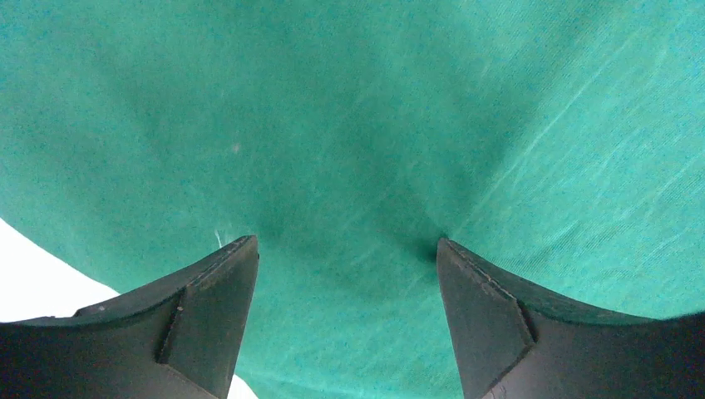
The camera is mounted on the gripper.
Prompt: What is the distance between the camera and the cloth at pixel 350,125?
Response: 12.4 centimeters

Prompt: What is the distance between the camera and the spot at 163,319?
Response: 7.5 centimeters

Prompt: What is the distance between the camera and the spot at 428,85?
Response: 11.4 centimeters

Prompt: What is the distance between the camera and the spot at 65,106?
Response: 13.4 centimeters

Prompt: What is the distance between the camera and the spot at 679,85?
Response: 10.5 centimeters

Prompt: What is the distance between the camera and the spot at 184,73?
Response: 12.1 centimeters

